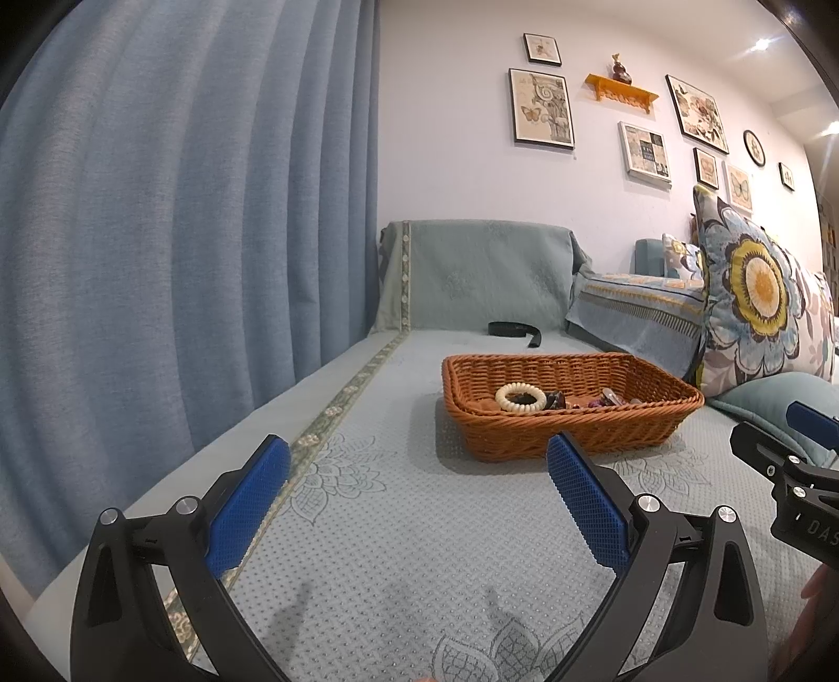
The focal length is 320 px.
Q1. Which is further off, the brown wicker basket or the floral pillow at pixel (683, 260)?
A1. the floral pillow

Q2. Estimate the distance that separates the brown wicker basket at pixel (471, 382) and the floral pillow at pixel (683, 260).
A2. 50.1 inches

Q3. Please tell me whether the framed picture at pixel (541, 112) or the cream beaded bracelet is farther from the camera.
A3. the framed picture

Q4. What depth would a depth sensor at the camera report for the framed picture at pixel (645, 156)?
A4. 45.0 inches

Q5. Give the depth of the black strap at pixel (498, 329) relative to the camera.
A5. 43.4 inches

